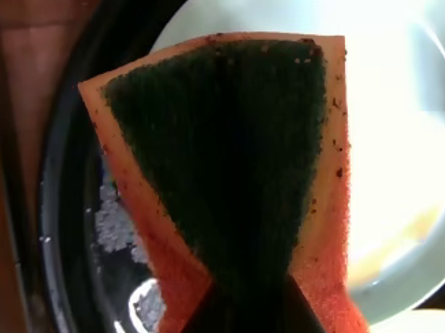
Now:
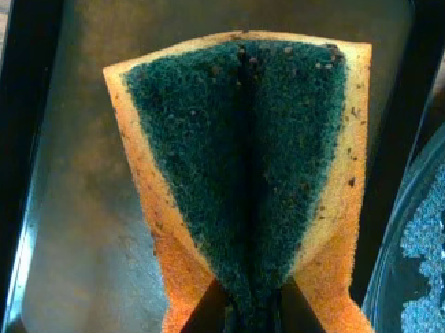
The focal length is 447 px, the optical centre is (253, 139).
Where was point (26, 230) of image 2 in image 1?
out of view
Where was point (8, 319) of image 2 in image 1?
out of view
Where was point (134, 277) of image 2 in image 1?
out of view
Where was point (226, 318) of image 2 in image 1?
on the gripper
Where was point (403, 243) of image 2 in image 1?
[97, 239]
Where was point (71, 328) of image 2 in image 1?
out of view
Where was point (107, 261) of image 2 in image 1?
out of view
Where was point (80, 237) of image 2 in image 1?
out of view
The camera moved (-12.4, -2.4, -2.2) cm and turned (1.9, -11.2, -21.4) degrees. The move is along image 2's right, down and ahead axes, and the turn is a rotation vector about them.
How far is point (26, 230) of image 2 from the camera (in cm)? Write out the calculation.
Same point in image 1: out of view, so can't triangulate
Depth by eye: about 24.3 cm
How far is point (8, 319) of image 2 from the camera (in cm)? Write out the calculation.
Same point in image 1: out of view, so can't triangulate
Depth by eye: about 25.0 cm
